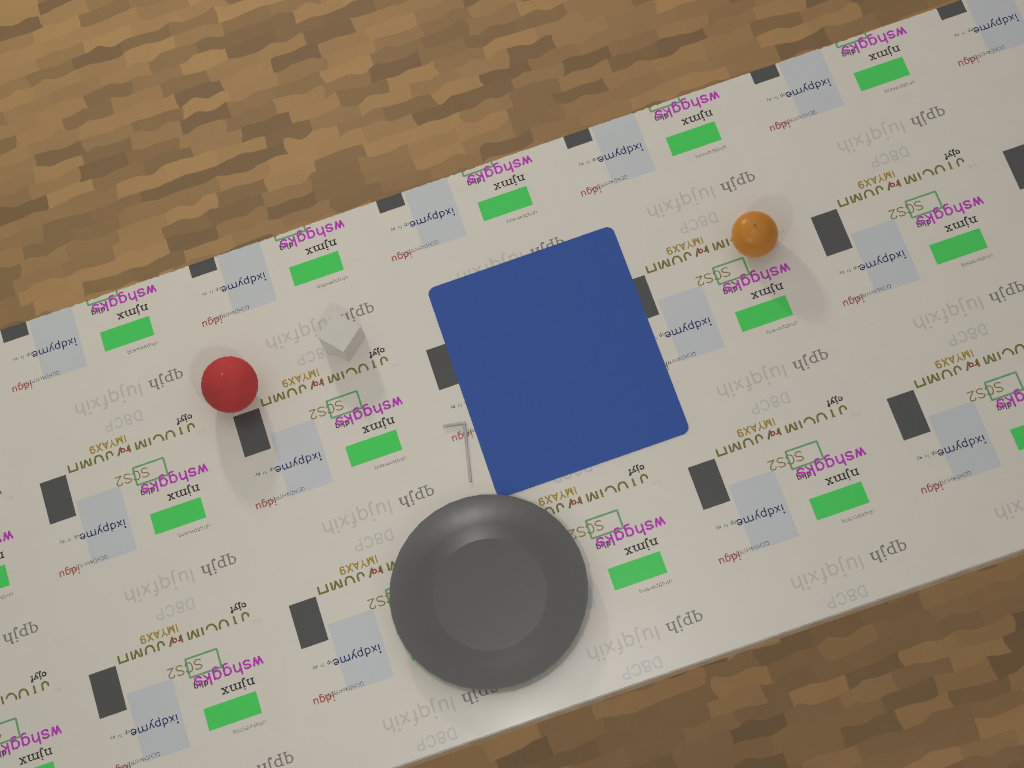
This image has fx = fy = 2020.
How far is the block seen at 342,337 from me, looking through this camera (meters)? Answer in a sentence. I'd estimate 2.80 m.
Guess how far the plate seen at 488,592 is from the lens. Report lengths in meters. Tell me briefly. 2.70 m, roughly.
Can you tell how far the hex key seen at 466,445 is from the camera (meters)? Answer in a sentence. It's 2.77 m away.
